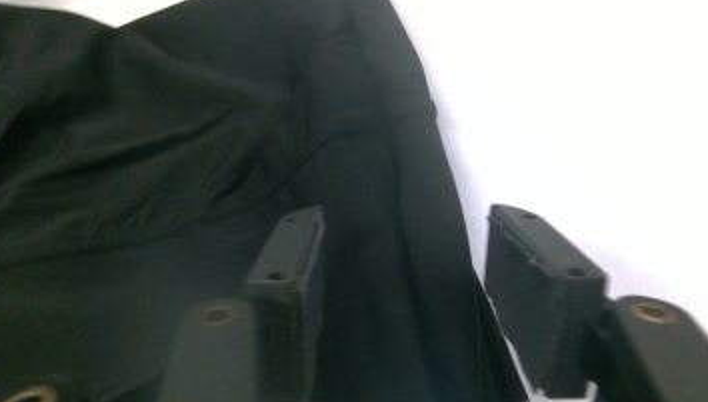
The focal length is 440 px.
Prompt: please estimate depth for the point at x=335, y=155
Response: About 17.2 centimetres.

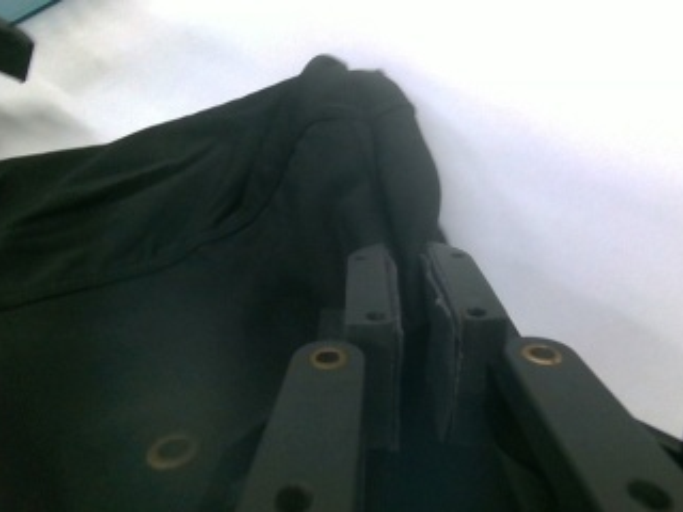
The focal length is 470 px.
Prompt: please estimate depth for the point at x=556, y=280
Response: About 14.9 centimetres.

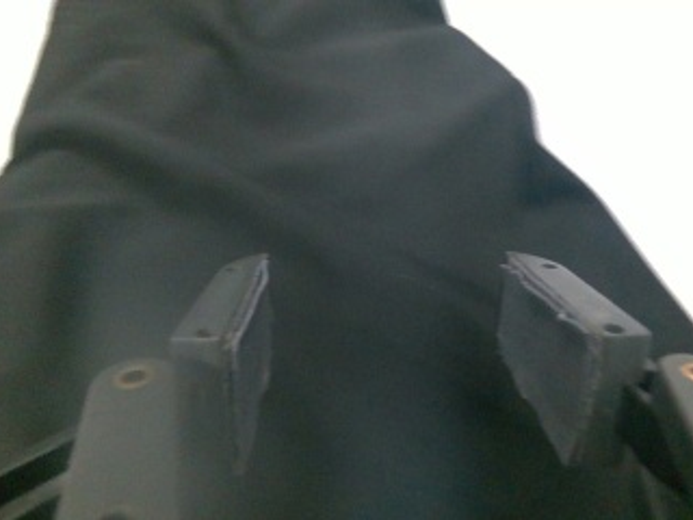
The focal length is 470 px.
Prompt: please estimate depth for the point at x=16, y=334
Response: About 17.4 centimetres.

